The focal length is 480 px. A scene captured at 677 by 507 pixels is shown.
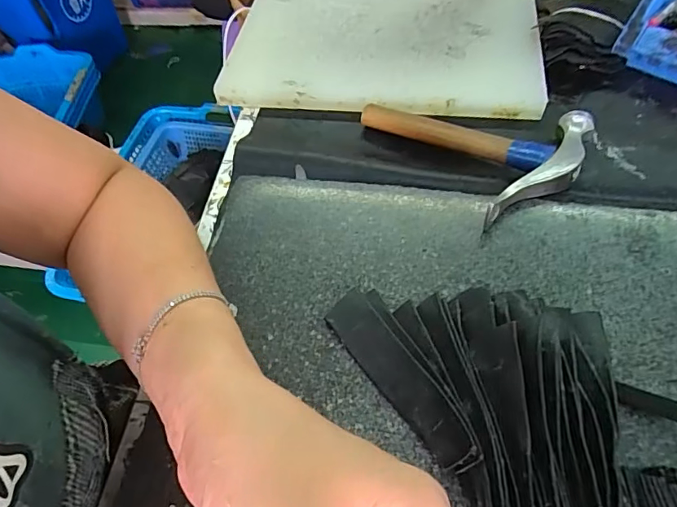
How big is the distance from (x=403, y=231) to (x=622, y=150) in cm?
20.0

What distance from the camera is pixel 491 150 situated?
1.246 ft

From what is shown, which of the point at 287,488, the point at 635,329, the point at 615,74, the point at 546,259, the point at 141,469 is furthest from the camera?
the point at 615,74

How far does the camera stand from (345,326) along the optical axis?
0.300 meters

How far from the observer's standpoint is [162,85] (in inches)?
72.23

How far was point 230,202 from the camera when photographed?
369mm

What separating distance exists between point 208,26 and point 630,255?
1742 millimetres

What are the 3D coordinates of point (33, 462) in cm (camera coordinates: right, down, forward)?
(-11.6, 7.9, 17.6)

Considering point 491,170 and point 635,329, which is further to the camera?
point 491,170

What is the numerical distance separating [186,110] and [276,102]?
2.106 feet

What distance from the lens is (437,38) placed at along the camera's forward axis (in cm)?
45.7

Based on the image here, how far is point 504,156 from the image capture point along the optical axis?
0.376 m

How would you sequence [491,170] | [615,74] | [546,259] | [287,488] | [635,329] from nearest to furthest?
[287,488] → [635,329] → [546,259] → [491,170] → [615,74]

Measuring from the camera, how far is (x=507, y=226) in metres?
0.343

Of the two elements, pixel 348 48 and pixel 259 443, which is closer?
pixel 259 443

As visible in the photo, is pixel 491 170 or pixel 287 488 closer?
pixel 287 488

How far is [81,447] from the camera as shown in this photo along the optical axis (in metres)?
0.223

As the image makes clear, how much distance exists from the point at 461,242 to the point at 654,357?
128 mm

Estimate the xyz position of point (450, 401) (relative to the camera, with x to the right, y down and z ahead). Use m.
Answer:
(0.057, 0.077, 0.253)

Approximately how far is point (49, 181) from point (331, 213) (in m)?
0.185

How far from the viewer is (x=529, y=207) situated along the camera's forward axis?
352 mm

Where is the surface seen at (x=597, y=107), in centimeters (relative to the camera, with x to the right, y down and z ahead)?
(22.0, -12.5, 42.7)

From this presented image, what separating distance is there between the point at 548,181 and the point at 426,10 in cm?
24.2
